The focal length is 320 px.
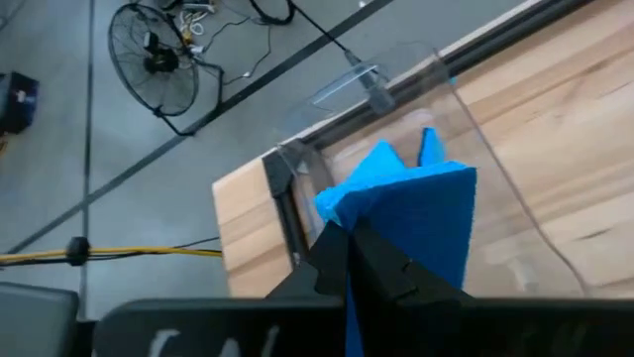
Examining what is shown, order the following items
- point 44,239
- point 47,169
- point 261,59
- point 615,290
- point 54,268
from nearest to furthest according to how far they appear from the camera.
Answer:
point 615,290
point 261,59
point 54,268
point 44,239
point 47,169

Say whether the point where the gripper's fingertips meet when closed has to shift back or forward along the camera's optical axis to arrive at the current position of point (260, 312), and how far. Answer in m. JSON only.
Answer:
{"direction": "back", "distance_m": 0.075}

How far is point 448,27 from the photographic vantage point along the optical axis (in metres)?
1.312

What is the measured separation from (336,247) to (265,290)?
0.352 metres

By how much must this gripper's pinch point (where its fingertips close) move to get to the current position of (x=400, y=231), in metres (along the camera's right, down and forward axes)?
(0.019, -0.001, 0.004)

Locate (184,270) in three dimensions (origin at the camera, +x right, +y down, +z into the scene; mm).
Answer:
(-683, 449, 1617)

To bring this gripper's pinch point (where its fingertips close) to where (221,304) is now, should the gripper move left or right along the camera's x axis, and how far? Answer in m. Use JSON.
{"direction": "left", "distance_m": 0.021}

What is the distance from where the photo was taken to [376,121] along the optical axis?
39.1 centimetres

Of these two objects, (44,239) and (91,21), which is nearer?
(44,239)

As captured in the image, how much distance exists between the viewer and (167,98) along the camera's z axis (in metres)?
1.616

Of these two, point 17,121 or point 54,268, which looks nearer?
point 54,268

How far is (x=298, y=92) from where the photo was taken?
1.578 m

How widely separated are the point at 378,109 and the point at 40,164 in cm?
337.0

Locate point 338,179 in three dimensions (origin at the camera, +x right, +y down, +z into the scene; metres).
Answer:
(0.023, -0.002, 0.397)

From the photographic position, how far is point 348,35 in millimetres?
1538

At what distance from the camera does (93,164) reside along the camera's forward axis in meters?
2.300

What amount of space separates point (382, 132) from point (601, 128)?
0.673ft

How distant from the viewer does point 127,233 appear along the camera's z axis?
191.1 cm

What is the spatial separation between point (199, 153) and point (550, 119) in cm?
173.8

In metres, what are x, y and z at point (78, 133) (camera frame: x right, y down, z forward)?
(-1.915, -0.382, 2.522)

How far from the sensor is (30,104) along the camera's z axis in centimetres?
303.4

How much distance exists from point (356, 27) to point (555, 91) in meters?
1.381

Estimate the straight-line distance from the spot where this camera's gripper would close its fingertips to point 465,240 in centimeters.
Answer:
5.0

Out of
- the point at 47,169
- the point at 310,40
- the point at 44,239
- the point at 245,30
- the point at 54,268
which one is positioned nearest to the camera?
the point at 310,40

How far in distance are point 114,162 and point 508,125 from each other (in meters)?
2.444

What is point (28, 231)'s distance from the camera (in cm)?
249.6

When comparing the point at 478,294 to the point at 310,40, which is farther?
the point at 310,40
